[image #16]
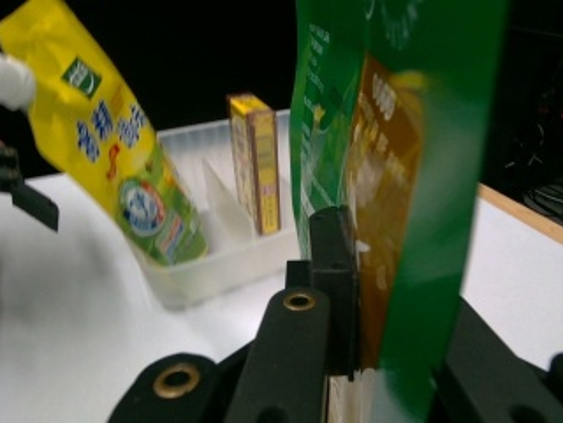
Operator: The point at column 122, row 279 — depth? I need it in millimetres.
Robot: 340 millimeters
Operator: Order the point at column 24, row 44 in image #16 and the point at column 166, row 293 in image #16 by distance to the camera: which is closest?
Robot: the point at column 24, row 44 in image #16
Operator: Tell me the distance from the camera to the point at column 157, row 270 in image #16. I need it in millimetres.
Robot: 273 millimeters
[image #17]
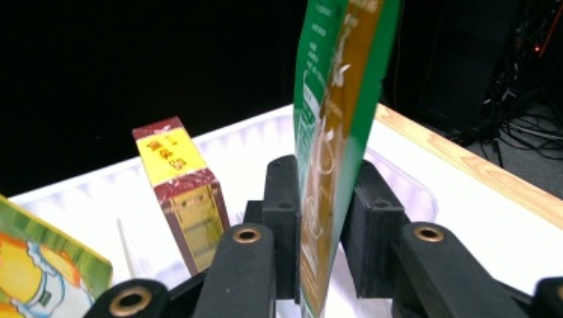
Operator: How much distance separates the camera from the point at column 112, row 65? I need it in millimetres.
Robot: 939 millimeters
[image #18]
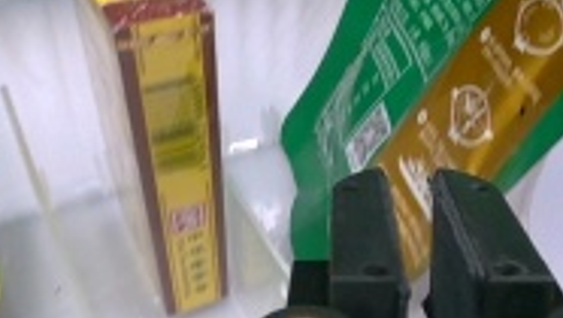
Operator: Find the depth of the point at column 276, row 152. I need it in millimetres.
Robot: 306 millimeters
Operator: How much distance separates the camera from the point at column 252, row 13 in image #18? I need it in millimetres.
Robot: 269 millimeters
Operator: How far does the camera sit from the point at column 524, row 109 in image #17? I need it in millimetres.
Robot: 1628 millimeters
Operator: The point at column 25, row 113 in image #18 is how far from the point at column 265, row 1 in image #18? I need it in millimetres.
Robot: 100 millimeters
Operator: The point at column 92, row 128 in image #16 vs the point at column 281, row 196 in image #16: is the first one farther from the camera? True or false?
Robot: false
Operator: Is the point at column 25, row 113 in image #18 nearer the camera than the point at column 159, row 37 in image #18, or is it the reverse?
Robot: the point at column 159, row 37 in image #18
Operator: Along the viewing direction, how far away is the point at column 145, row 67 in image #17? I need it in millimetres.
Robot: 986 millimeters
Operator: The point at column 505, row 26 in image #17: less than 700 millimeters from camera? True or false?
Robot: false
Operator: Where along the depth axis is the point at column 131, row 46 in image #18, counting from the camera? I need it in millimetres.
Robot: 158 millimeters
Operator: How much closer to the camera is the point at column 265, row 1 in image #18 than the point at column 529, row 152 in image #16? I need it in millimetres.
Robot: 1332 millimeters
